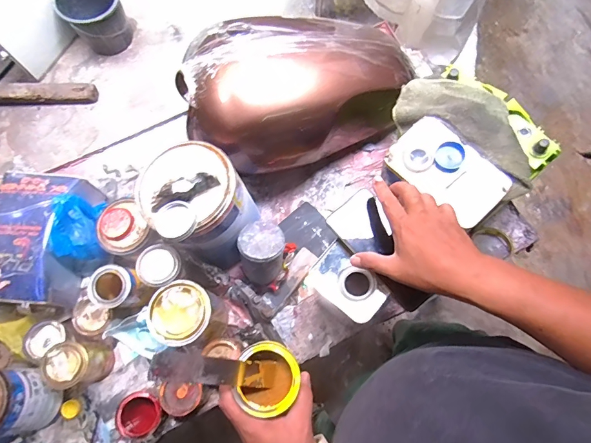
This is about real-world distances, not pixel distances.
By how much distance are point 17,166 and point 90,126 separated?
0.344 metres

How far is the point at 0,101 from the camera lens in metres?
1.789

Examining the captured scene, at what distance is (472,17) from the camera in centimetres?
109.0

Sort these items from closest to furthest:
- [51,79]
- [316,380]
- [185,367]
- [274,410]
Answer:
[185,367], [274,410], [316,380], [51,79]

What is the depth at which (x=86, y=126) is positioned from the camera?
5.696ft

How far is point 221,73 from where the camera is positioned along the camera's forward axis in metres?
0.662

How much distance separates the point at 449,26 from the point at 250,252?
38.59 inches

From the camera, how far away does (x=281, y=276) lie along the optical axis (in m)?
0.743

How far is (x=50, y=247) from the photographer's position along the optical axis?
2.279 ft

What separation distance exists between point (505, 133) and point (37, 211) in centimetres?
82.9

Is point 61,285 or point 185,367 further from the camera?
point 61,285

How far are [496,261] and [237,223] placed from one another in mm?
407

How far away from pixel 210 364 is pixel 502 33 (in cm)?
204.6

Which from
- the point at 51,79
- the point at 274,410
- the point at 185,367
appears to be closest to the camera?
the point at 185,367

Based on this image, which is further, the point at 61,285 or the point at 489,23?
the point at 489,23

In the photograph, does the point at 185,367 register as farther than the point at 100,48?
No

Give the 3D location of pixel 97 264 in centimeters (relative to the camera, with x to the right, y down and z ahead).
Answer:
(-39.9, 8.7, 77.5)

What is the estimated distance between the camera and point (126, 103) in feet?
5.787

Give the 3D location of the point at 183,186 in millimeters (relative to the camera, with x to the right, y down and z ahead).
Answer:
(-178, -55, 608)

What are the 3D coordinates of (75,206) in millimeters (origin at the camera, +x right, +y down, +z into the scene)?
(-405, -26, 708)

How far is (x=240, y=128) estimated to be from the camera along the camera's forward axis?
2.279ft

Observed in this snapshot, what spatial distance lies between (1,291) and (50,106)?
4.679 feet

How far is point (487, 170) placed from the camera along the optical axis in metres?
0.548
